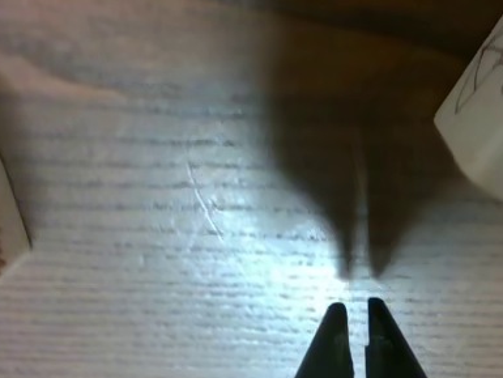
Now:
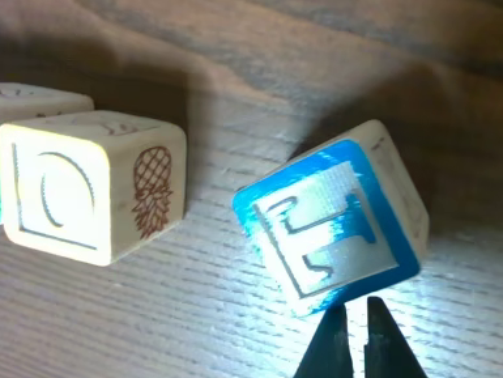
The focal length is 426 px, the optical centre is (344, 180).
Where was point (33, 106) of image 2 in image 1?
out of view
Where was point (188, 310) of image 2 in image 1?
[75, 342]
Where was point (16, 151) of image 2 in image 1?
out of view
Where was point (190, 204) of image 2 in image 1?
[34, 231]
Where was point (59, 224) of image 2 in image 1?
out of view
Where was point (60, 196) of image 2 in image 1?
out of view
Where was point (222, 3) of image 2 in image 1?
out of view
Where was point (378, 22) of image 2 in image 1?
out of view
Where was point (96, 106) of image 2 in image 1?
out of view
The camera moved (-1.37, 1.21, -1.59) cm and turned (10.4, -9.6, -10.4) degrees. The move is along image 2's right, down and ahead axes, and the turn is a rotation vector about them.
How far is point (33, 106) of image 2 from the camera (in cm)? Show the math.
In image 1: out of view, so can't triangulate
Depth by eye ≈ 10.5 cm
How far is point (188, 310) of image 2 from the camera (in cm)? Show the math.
In image 1: (75, 342)
Lens distortion: small
With the camera's turn undone = (75, 342) rotated by (-10.4, 9.6, 10.4) degrees = (120, 371)
Disparity in x = 120 - 188 = -68 px
Pixels from centre = 120 - 344 = -224 px
Depth = (focal length * move right - pixels from centre * move ahead) / disparity = (426 * (-1.37) - (-224) * (-1.59)) / (-68) = (-583.62 - 356.16) / (-68) = -939.78 / (-68) = 13.8 cm
